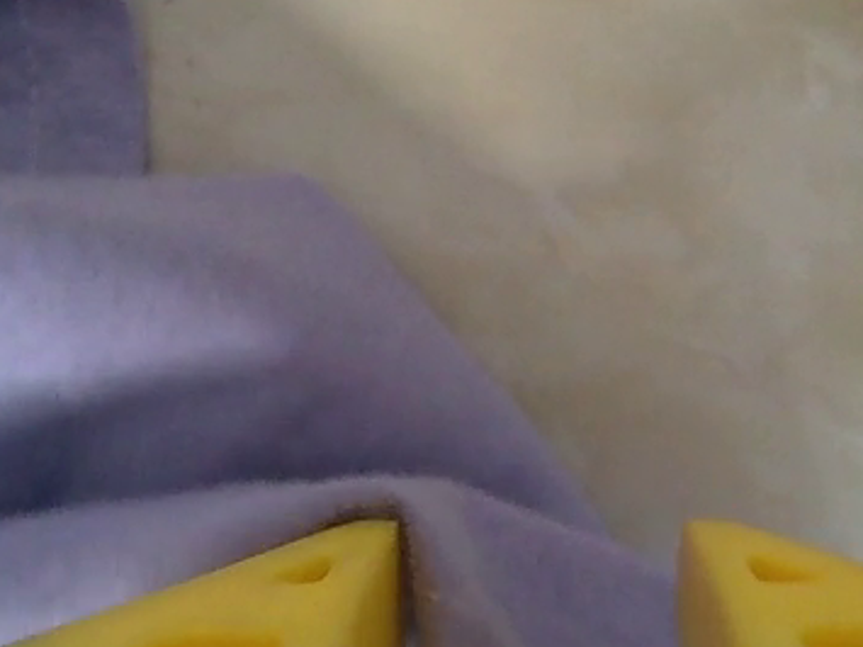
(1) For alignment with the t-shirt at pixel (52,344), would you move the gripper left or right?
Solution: left
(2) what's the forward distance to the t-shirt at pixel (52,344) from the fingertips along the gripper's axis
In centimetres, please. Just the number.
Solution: 1.6
